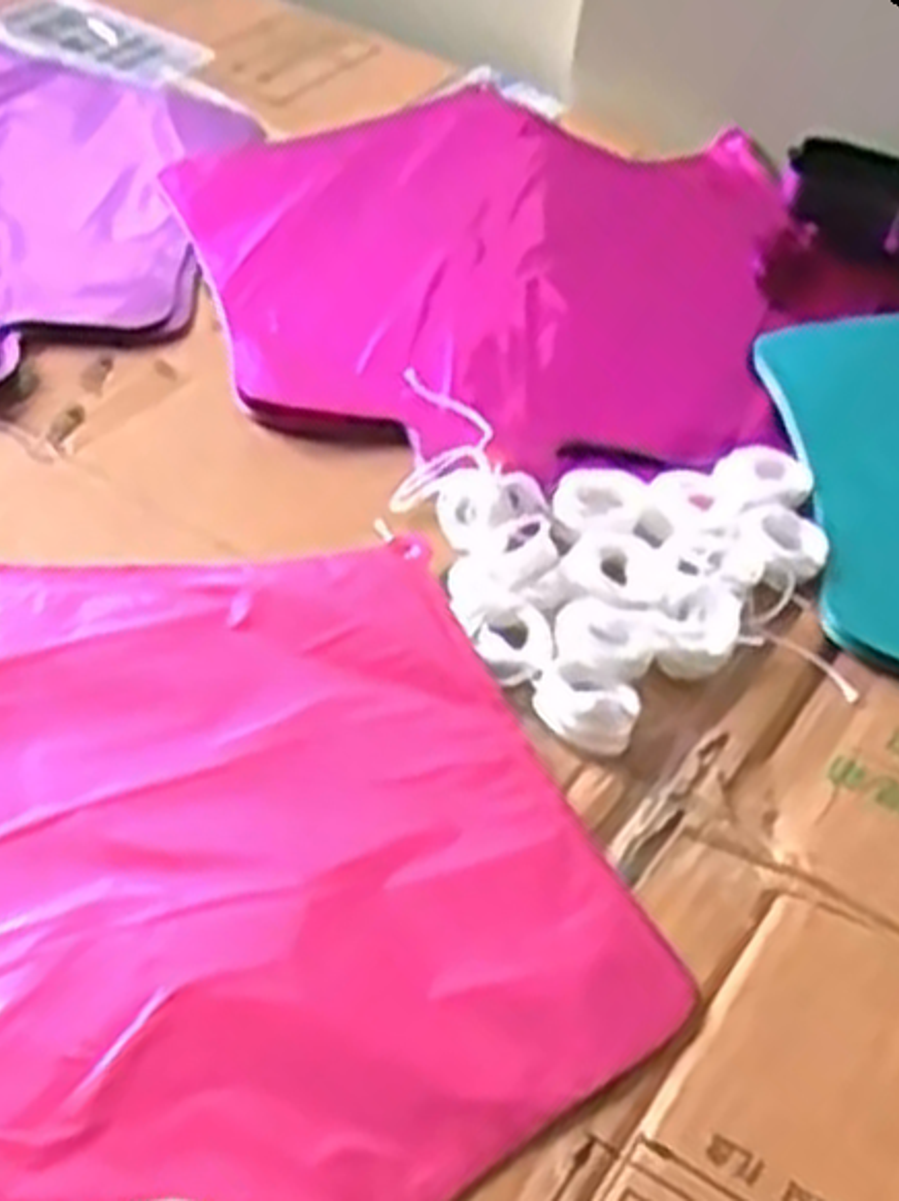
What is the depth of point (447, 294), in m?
0.593
